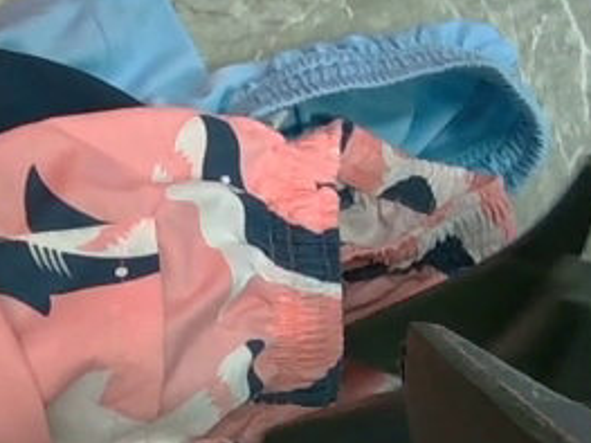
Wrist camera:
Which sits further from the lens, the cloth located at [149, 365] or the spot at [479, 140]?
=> The spot at [479, 140] lies farther out.
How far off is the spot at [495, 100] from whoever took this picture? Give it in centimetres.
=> Roughly 44.4 centimetres.
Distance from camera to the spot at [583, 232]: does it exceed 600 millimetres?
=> no
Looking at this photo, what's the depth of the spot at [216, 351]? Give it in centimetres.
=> It's 29.3 centimetres away.
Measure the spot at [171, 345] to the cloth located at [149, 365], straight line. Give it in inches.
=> ~0.4 inches
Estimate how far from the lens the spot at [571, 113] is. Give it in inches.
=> I'd estimate 27.6 inches.
